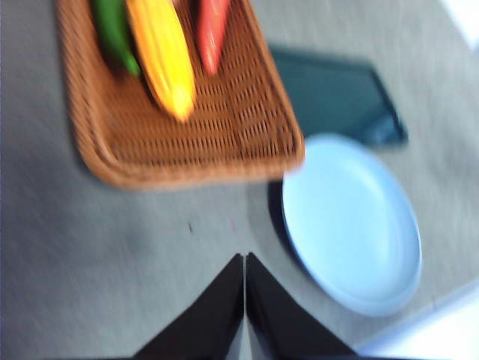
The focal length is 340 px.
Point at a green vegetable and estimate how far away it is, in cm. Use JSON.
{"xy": [114, 34], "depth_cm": 31.0}
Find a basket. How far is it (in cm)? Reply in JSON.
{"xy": [188, 127], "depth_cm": 33.6}
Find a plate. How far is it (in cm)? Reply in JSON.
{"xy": [352, 226], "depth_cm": 40.8}
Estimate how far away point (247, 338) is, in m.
0.29
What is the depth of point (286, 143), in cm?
33.0
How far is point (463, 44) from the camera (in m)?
0.90
